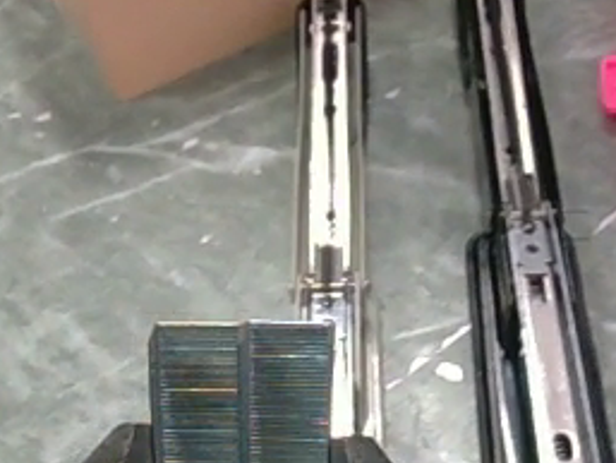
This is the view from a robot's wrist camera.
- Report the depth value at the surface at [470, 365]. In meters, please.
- 0.343 m, roughly.
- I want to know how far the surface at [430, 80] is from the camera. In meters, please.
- It's 0.424 m away.
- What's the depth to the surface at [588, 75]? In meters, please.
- 0.415 m.
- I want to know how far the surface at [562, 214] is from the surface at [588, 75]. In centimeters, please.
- 9.6 cm
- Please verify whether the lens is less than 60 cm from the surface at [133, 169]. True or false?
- true
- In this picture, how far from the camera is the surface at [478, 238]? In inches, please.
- Looks like 14.4 in.
